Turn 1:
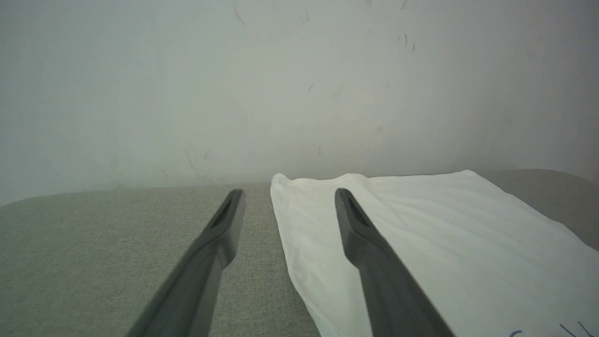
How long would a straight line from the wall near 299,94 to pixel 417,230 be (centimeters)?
29.8 cm

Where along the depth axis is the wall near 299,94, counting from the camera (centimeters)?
42.0 cm

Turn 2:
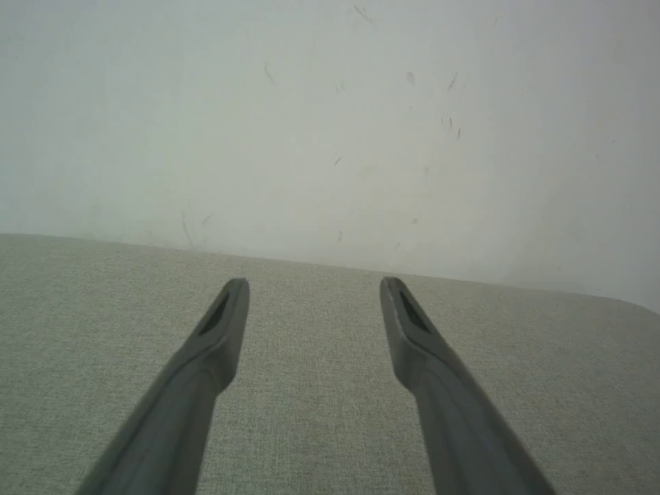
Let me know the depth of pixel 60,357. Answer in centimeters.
23.9 cm

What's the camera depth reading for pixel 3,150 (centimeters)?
50.1 cm

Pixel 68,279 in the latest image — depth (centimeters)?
33.3 cm

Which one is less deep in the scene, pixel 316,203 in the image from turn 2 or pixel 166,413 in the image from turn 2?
pixel 166,413 in the image from turn 2

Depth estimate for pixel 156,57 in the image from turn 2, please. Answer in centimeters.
46.7 cm

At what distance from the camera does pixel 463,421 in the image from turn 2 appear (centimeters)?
6.0 cm

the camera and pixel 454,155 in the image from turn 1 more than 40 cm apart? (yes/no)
yes

